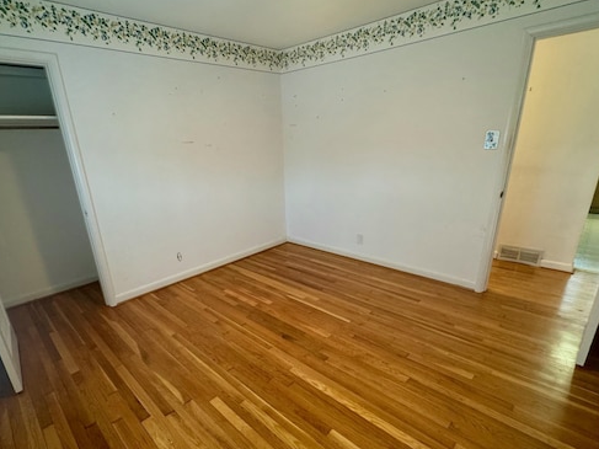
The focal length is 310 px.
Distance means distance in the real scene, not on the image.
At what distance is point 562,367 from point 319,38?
11.9ft

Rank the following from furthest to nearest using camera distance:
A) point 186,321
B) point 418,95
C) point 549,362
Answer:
point 418,95, point 186,321, point 549,362

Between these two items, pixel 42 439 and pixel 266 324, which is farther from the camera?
pixel 266 324

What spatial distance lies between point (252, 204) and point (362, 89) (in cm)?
184

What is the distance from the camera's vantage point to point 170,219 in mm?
3186

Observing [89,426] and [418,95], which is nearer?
[89,426]

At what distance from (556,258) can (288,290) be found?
2896 millimetres

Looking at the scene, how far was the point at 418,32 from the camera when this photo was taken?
2.96 meters

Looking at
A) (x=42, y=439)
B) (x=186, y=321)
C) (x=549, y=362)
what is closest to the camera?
(x=42, y=439)

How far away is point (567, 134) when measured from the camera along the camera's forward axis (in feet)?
10.8

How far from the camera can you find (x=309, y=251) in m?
4.22

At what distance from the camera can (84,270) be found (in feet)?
10.9

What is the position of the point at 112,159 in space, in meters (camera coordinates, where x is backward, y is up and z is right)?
(-2.68, 0.58, -1.70)

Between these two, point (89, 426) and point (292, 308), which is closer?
point (89, 426)

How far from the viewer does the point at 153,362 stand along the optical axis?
2.02 m

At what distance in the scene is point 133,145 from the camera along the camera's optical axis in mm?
2812

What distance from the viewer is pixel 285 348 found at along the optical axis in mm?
2171

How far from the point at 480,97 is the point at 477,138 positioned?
320 millimetres

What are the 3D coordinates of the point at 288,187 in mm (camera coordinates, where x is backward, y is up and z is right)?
(-4423, 502, -184)

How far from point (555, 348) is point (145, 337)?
118 inches

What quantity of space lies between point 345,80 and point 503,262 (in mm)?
2743

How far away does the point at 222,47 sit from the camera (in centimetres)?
336

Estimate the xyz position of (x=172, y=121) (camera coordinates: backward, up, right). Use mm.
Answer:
(-3067, 1018, -1284)
